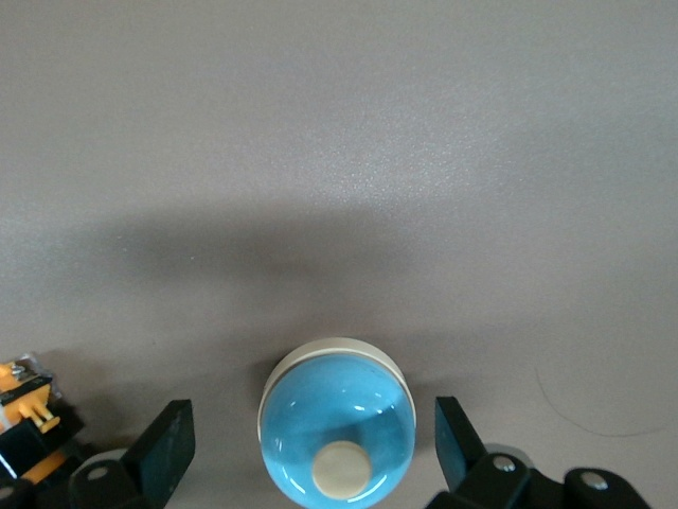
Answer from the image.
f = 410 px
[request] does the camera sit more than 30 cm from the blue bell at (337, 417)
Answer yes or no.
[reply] no
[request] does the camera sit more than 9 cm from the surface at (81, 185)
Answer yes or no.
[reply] yes
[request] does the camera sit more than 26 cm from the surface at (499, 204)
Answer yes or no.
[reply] no
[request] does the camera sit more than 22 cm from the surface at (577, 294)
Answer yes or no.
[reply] no
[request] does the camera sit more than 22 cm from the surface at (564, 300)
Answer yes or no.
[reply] no
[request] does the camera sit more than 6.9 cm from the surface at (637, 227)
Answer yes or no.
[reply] yes
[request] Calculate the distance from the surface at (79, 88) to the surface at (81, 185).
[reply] approx. 3.7 cm
